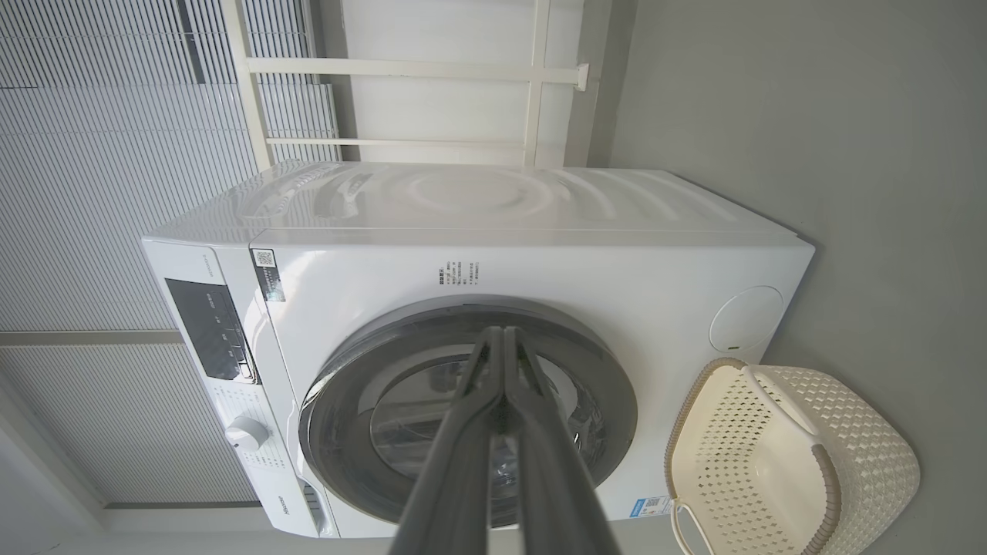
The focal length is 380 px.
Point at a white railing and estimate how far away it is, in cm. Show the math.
Position in the image: (536, 74)
Edge pixels: (238, 85), (585, 85)
Size in pixels = 585 - 238 = 347 px
Real size ≈ 90.8 cm
Distance = focal length · real size / size in pixels = 380 · 90.8 / 347 = 99.4 cm
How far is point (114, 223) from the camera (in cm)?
116.1
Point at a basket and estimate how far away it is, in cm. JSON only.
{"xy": [793, 467], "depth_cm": 51.1}
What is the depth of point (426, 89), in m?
1.06
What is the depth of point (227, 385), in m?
0.50
